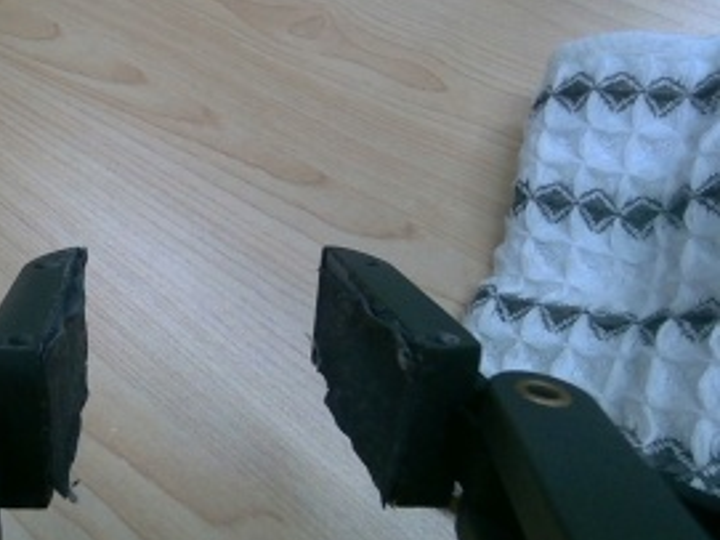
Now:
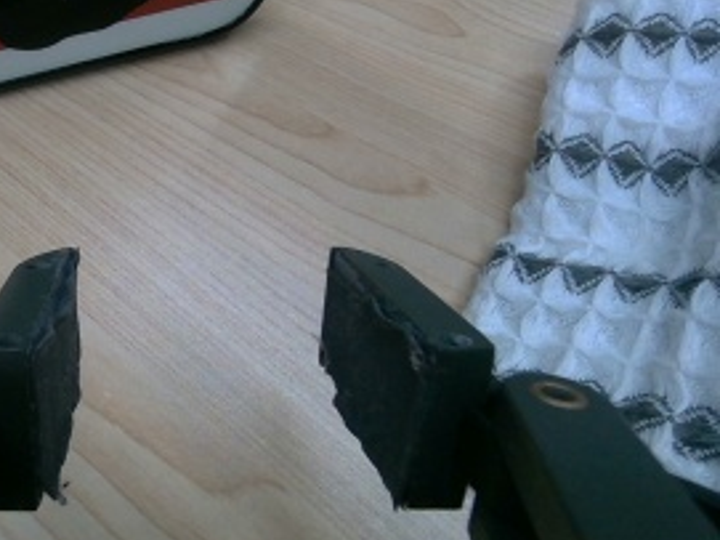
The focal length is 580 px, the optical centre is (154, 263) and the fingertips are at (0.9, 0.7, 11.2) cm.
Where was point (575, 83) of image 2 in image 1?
[547, 136]
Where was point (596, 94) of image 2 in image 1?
[566, 146]
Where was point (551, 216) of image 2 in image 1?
[529, 259]
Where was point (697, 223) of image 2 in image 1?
[663, 265]
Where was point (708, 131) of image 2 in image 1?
[669, 180]
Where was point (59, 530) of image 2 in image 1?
out of view
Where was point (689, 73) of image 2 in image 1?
[650, 126]
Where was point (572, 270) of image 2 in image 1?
[550, 309]
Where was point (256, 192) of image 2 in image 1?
[253, 237]
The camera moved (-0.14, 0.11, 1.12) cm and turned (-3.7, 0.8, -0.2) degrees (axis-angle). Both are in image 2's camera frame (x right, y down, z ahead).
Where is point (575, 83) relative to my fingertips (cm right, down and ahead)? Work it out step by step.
Same point in image 1: (547, 136)
Lens distortion: small
Corrected for the turn = (547, 136) rotated by (3.7, -0.8, 0.2) degrees = (542, 99)
Shift in x = 542 - 575 = -33 px
Pixels from centre = 542 - 154 = 388 px
Depth = (focal length · move right - pixels from centre · move ahead) / shift = (580 · (-0.14) - 388 · 1.12) / (-33) = (-81.2 - 434.56) / (-33) = -515.76 / (-33) = 15.6 cm
Right of the camera = (x - centre x) · depth / focal length = (575 - 154) · 15.6 / 580 = 11.3 cm
Down from the camera = (y - centre y) · depth / focal length = (83 - 263) · 15.6 / 580 = -4.8 cm
Offset = (right, down, depth) - fingertips = (11.3, -4.8, 15.6) - (0.9, 0.7, 11.2) = (10.4, -5.5, 4.4) cm
Between the fingers? no
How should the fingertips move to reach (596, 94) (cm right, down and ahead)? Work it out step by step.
Same point in image 1: (566, 146)
Lens distortion: small
Corrected for the turn = (566, 146) rotated by (3.7, -0.8, 0.2) degrees = (561, 109)
Shift in x = 561 - 596 = -35 px
Pixels from centre = 561 - 154 = 407 px
Depth = (focal length · move right - pixels from centre · move ahead) / shift = (580 · (-0.14) - 407 · 1.12) / (-35) = (-81.2 - 455.84) / (-35) = -537.04 / (-35) = 15.3 cm
Right of the camera = (x - centre x) · depth / focal length = (596 - 154) · 15.3 / 580 = 11.7 cm
Down from the camera = (y - centre y) · depth / focal length = (94 - 263) · 15.3 / 580 = -4.5 cm
Offset = (right, down, depth) - fingertips = (11.7, -4.5, 15.3) - (0.9, 0.7, 11.2) = (10.8, -5.2, 4.1) cm
Between the fingers? no
